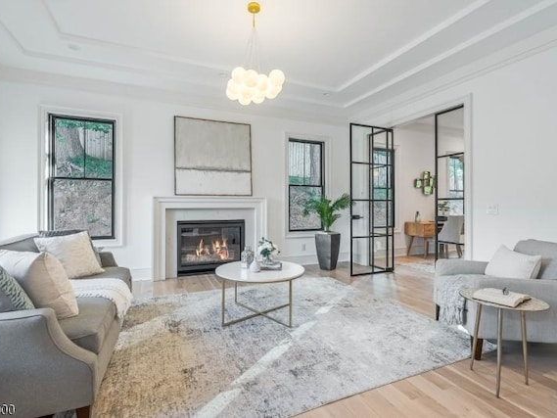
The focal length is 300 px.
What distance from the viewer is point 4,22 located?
2939mm

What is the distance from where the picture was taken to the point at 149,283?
4348 millimetres

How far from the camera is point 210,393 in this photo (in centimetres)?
185

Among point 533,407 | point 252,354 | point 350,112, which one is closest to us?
point 533,407

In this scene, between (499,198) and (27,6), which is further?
(499,198)

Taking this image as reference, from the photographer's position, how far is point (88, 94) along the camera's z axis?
4240 millimetres

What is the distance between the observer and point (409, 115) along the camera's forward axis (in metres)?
4.81

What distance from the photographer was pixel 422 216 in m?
7.05

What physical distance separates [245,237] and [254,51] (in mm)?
2891

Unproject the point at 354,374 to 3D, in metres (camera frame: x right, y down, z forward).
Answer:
(0.52, 1.13, 2.06)

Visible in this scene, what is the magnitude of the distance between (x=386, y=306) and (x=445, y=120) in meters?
2.91

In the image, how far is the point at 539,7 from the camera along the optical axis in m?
2.72

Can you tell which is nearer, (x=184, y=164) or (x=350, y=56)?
(x=350, y=56)

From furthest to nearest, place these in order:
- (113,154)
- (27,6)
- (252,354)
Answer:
1. (113,154)
2. (27,6)
3. (252,354)

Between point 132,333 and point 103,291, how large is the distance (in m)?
0.66

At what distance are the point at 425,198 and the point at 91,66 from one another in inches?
269

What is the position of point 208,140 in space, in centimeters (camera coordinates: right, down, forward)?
(-114, -112, 490)

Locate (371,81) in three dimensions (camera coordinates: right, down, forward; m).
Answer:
(1.37, -1.89, 4.48)

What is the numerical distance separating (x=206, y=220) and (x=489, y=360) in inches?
155

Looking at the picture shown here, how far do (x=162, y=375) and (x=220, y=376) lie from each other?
0.40 meters

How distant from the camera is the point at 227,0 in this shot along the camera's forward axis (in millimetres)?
2686

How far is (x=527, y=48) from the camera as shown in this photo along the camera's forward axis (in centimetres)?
322

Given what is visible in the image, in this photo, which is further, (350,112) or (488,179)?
(350,112)
